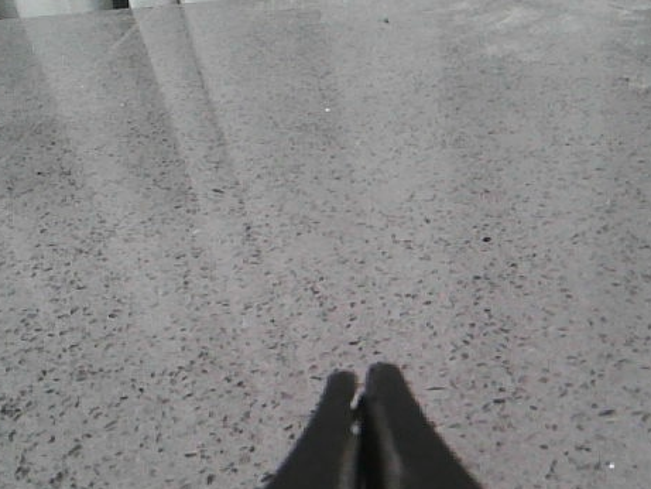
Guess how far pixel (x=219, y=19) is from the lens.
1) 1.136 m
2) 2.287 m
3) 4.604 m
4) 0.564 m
4) 0.564 m
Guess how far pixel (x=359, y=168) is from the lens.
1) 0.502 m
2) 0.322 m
2) 0.322 m
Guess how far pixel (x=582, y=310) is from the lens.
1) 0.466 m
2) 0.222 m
2) 0.222 m
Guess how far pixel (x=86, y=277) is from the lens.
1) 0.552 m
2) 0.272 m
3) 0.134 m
2) 0.272 m
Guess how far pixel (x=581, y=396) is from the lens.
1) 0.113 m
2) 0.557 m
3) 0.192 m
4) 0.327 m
3) 0.192 m
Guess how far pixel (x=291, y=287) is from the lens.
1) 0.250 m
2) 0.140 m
1) 0.250 m
